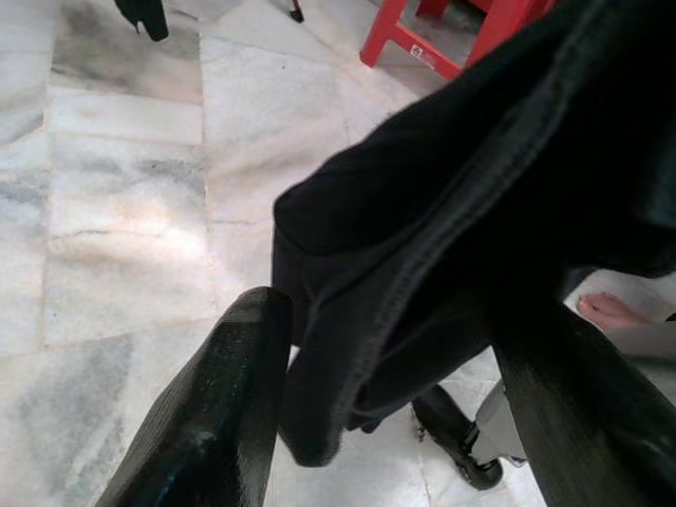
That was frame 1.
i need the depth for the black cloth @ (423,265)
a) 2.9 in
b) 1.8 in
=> a
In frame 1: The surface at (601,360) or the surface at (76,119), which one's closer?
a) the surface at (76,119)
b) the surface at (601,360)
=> b
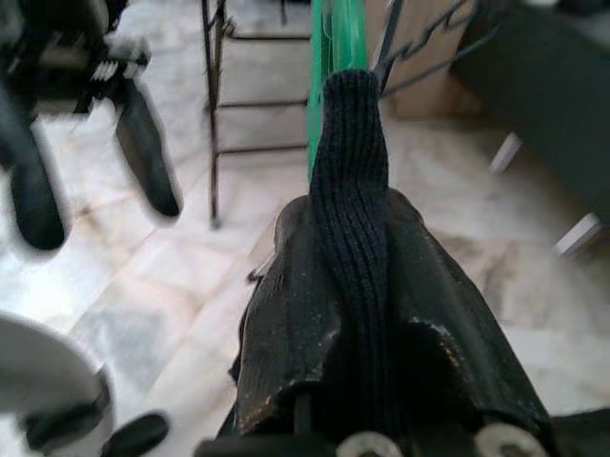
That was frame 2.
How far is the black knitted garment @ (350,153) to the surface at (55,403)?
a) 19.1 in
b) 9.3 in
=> a
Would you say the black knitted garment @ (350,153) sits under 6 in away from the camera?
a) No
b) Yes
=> b
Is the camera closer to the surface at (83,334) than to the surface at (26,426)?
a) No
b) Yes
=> a
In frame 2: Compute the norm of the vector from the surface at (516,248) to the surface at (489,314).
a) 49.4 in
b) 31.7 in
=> a
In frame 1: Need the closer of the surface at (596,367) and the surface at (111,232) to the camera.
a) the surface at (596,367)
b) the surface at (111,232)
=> a
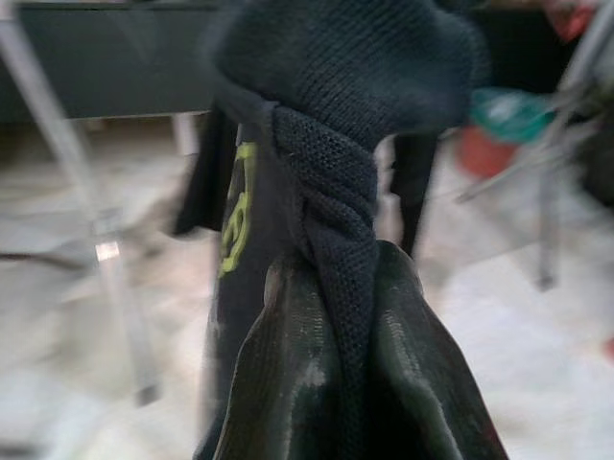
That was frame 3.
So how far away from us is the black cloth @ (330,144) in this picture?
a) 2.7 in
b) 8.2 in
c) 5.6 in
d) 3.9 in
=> a
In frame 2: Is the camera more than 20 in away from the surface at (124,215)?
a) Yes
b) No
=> a
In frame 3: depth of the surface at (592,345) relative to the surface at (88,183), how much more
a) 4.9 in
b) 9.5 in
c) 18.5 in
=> b
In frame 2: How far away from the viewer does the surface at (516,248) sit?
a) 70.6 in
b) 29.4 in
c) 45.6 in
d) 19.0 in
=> c
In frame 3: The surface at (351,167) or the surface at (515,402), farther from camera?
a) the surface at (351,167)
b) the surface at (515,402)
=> b
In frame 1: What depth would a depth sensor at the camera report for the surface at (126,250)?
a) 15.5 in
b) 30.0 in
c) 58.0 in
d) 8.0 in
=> b
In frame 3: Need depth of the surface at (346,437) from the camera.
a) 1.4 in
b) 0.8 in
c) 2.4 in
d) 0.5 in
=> c
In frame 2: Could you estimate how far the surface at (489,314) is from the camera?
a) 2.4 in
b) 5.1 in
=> a
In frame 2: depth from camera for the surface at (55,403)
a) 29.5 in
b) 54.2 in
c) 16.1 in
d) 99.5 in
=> c
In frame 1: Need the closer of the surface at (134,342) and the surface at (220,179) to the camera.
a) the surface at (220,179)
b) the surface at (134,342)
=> b
